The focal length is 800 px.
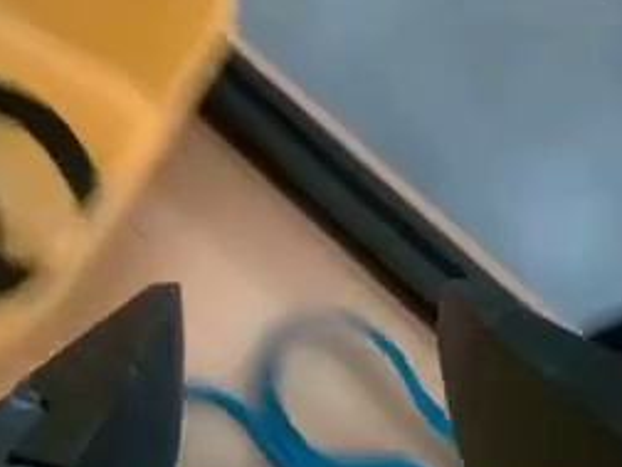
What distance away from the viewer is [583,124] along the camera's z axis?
1.381 m

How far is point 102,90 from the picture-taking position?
27.2 centimetres

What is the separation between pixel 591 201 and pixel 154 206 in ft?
3.819

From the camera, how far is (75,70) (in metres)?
0.272

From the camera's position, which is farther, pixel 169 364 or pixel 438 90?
pixel 438 90

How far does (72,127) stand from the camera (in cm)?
26.6

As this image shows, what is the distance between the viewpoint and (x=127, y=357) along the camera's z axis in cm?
8.1

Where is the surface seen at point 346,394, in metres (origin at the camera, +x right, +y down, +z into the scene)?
(0.010, 0.051, 0.262)

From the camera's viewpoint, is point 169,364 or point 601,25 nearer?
point 169,364

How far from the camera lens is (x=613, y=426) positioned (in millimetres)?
70

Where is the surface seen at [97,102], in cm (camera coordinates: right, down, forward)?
(-7.4, -4.5, 27.1)

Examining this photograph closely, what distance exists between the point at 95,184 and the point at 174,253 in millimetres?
35

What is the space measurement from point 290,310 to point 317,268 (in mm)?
18

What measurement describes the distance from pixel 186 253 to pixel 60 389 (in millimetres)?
194

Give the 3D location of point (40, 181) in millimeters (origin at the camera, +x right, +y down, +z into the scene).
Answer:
(-90, -17, 258)

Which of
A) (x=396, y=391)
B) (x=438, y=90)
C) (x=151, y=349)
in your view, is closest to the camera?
(x=151, y=349)

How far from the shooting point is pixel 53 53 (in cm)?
27.3

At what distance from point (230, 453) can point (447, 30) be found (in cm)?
124.3

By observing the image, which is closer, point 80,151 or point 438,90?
point 80,151

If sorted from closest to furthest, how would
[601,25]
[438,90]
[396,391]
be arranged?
1. [396,391]
2. [438,90]
3. [601,25]

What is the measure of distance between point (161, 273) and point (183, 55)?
0.232 feet

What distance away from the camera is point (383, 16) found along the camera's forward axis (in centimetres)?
137.1

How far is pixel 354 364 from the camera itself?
0.872ft
